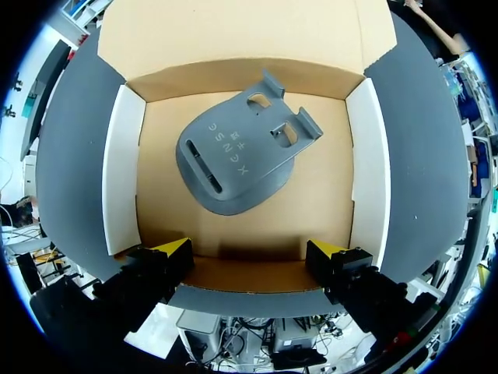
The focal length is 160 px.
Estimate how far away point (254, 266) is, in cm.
10.9
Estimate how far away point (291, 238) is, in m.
0.11
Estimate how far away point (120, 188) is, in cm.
10.3
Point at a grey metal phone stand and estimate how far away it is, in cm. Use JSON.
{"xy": [239, 153], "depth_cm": 9.7}
